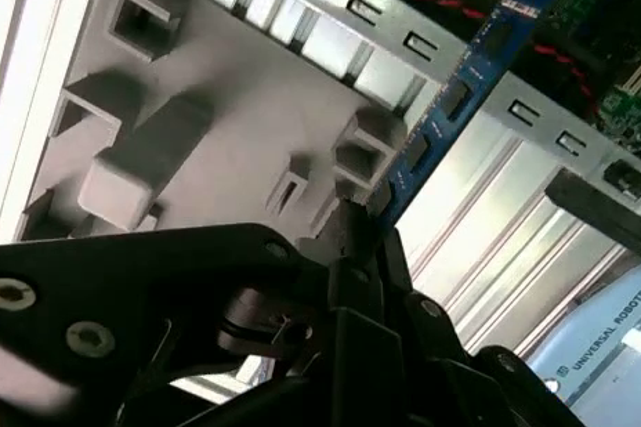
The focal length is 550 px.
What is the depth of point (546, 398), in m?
0.11
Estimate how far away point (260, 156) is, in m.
0.37
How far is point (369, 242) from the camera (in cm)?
14.3
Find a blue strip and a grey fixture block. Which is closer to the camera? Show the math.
Blue strip: pixel (488, 55), depth ~ 14.0 cm
Grey fixture block: pixel (148, 13), depth ~ 31.9 cm
Depths: 14.0 < 31.9
Closer: blue strip
